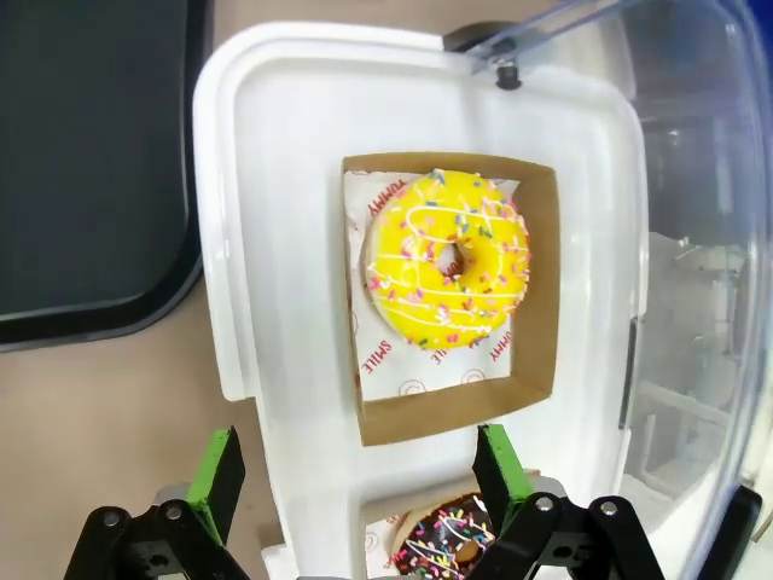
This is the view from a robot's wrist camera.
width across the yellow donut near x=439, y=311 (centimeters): 9.2
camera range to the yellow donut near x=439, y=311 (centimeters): 21.4
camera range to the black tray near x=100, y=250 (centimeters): 18.4
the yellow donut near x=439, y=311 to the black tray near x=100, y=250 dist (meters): 0.173
